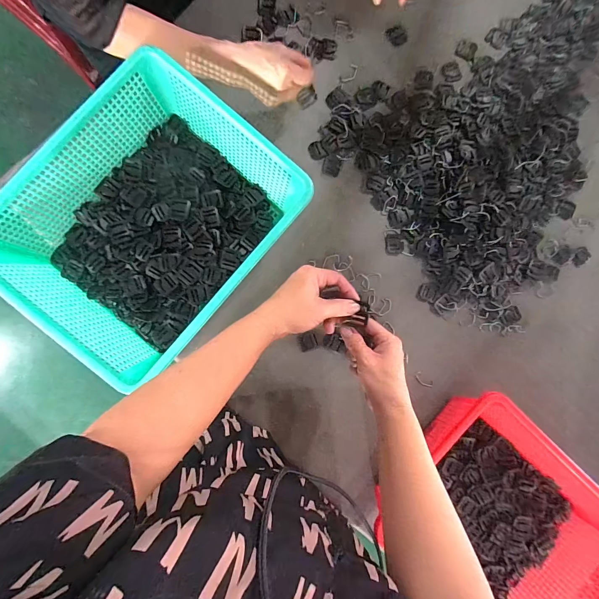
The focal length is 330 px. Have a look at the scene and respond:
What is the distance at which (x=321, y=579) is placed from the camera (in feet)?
0.721

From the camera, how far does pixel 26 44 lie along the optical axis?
1246mm

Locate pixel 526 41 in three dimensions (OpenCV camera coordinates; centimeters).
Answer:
(42.5, -48.3, 61.7)

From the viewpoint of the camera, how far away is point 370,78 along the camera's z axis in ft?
1.947

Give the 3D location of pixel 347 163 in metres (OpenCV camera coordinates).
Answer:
(0.084, -0.240, 0.583)

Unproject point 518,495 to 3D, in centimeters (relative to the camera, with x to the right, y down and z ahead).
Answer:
(37.5, 33.5, 56.4)

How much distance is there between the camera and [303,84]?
19.25 inches

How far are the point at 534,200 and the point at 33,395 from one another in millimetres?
1608

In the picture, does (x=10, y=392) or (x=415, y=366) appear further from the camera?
(x=10, y=392)

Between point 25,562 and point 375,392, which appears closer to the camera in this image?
point 25,562

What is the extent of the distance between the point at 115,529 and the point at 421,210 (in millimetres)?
581

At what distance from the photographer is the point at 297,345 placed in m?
0.567

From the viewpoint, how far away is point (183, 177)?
1.763 feet

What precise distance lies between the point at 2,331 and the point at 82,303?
1108 millimetres

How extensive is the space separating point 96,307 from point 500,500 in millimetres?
743

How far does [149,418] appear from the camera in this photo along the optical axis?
0.287m

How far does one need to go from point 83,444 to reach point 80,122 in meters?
0.414

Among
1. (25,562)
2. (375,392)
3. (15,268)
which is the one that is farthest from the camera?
(15,268)

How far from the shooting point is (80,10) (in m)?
0.448

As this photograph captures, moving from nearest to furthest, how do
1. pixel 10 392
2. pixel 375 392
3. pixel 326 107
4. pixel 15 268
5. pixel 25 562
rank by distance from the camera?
pixel 25 562, pixel 375 392, pixel 15 268, pixel 326 107, pixel 10 392

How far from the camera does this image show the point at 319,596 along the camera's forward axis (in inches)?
8.25

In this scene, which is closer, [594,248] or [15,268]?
[15,268]

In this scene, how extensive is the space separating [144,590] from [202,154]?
554 millimetres
